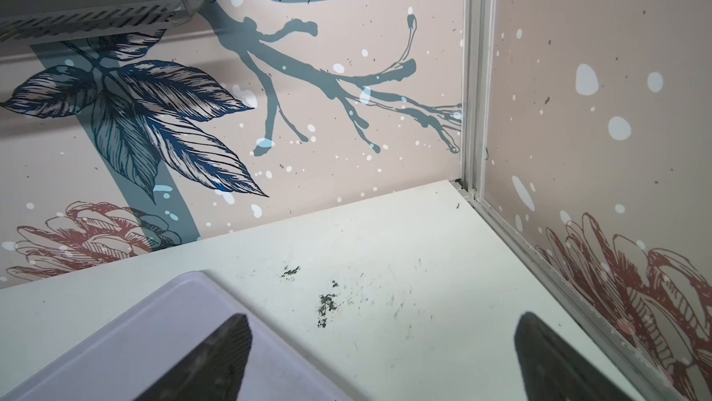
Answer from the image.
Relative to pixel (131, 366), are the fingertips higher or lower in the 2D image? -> higher
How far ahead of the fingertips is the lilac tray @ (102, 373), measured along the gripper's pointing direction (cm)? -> 13 centimeters
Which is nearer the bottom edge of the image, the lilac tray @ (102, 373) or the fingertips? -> the lilac tray @ (102, 373)
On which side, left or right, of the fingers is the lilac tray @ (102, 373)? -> left
